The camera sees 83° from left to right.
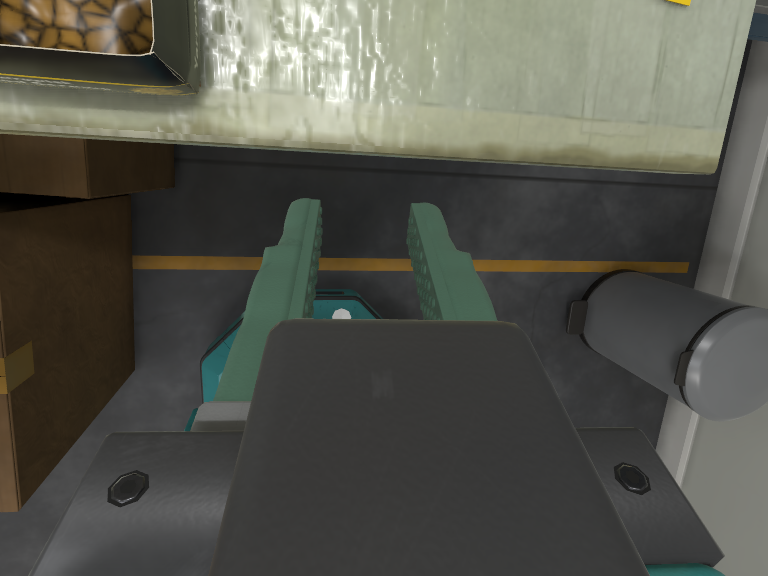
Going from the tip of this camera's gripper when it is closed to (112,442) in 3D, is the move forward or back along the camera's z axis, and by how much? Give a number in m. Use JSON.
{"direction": "back", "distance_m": 0.107}

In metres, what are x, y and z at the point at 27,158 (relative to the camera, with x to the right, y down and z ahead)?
(-0.425, -0.154, 0.514)

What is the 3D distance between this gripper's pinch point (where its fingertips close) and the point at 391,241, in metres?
0.874

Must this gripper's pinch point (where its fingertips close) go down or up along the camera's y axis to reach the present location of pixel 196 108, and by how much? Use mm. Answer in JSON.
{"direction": "up", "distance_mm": 68}

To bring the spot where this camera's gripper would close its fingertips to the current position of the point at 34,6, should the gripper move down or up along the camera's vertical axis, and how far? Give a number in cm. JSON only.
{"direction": "up", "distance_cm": 9.9}

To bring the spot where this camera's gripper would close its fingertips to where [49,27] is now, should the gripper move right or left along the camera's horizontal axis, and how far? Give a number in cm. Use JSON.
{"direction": "left", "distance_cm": 14.3}

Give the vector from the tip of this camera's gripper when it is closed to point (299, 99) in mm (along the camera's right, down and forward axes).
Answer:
(-39, -77, 68)

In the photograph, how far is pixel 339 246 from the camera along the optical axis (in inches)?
39.96

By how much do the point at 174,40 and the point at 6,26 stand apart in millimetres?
72

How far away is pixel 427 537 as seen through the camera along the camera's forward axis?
0.031 metres

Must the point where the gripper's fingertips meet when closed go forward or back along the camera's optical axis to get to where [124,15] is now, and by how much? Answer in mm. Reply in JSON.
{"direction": "forward", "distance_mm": 30}

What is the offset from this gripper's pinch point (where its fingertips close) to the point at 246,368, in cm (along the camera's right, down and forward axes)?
(-2.0, 4.2, -8.0)

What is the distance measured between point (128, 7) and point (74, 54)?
0.153 ft

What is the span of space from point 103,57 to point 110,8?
0.044 m

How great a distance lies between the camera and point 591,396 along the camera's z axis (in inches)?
50.02

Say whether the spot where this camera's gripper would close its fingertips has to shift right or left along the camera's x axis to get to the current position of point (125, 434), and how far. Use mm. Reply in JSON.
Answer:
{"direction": "left", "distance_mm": 29}

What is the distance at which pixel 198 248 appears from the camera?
3.138 feet

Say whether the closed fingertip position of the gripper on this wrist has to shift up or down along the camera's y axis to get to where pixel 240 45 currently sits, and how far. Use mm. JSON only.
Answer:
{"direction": "up", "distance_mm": 99}

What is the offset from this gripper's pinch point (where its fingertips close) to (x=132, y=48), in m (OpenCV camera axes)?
(-0.110, -0.086, 0.035)

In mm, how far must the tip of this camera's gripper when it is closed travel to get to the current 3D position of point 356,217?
852
